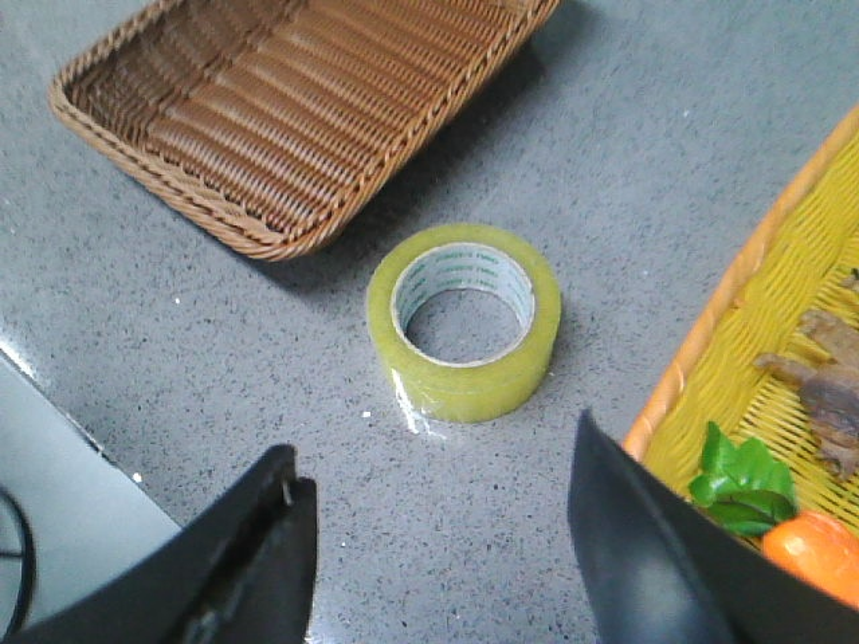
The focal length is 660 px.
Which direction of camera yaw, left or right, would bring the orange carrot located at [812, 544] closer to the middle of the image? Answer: right
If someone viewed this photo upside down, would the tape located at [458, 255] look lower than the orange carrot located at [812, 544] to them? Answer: yes
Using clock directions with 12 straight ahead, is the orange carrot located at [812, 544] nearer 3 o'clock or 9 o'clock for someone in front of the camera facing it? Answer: 9 o'clock
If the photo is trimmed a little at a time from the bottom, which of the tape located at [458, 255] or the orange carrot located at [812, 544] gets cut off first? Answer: the orange carrot
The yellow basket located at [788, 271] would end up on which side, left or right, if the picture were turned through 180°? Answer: left
